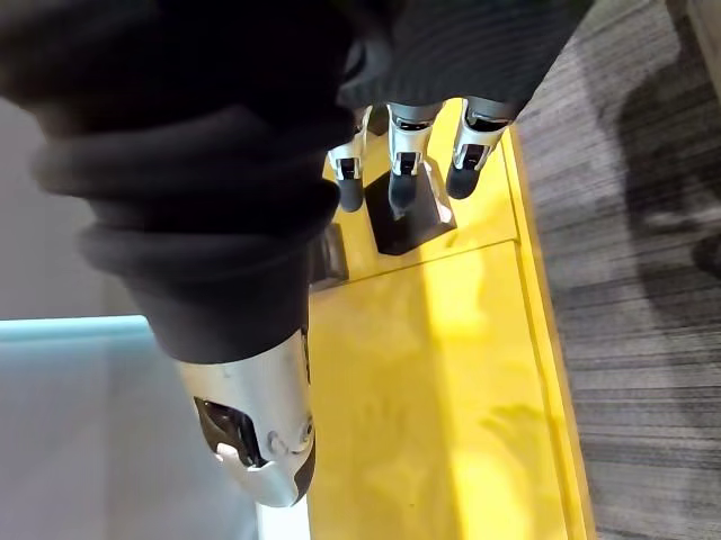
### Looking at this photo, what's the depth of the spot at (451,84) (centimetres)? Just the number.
7.6

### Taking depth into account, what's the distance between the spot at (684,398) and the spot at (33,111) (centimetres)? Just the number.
68.5

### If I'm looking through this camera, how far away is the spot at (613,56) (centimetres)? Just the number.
54.0

